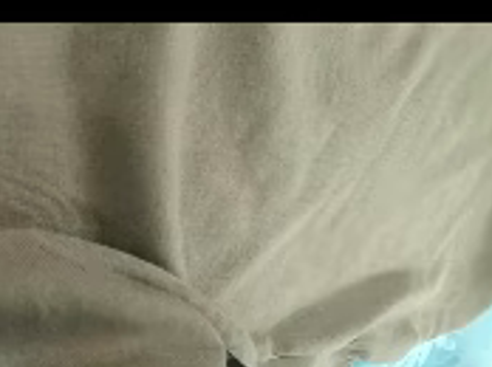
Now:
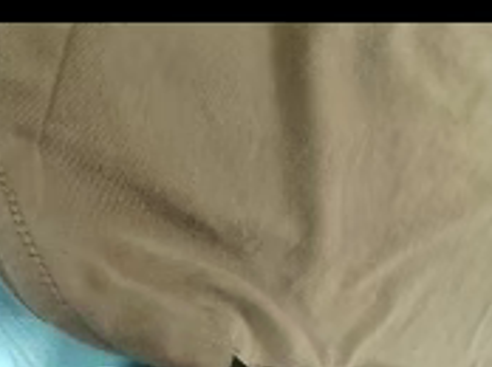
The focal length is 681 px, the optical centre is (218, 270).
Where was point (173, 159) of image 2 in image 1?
out of view
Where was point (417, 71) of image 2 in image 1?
out of view
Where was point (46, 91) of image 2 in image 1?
out of view
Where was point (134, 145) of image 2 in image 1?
out of view
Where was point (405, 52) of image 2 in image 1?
out of view
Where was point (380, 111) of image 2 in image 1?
out of view
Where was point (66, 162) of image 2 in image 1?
out of view
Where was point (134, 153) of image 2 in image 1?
out of view
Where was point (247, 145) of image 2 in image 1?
out of view
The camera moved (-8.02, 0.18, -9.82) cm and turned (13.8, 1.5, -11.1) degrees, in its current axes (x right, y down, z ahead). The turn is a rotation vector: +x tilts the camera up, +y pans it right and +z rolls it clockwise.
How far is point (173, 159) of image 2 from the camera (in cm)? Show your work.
Same point in image 1: out of view, so can't triangulate
Estimated depth ≈ 17.2 cm
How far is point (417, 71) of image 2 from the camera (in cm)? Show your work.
Same point in image 1: out of view, so can't triangulate
Estimated depth ≈ 22.6 cm
